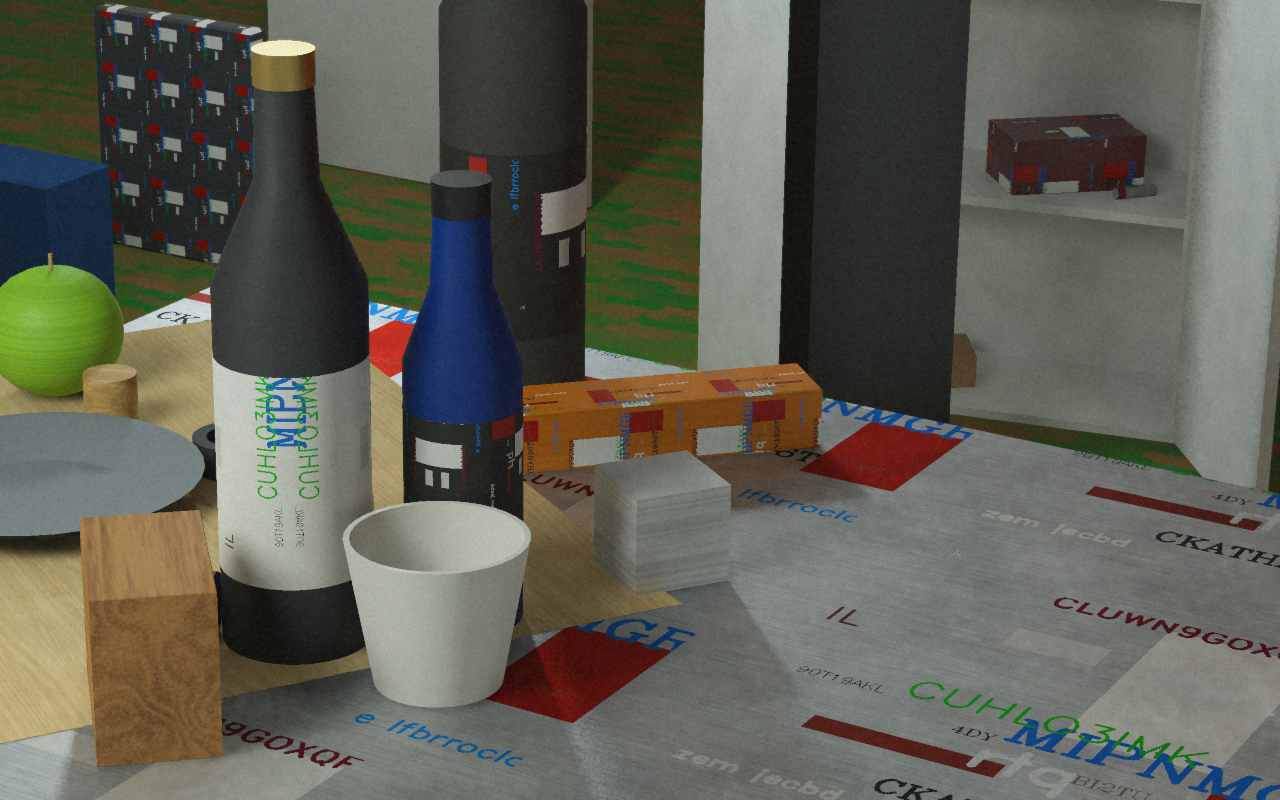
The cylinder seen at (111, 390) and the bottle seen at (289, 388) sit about 0.35 metres from each other.
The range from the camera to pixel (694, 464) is 1.66 metres.
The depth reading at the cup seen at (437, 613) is 1.48 metres.
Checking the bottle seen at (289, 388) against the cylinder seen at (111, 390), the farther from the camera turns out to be the cylinder.
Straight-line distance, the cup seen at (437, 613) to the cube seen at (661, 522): 0.18 metres.
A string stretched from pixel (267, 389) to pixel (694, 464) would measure 0.26 metres.
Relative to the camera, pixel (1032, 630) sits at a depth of 1.60 metres.
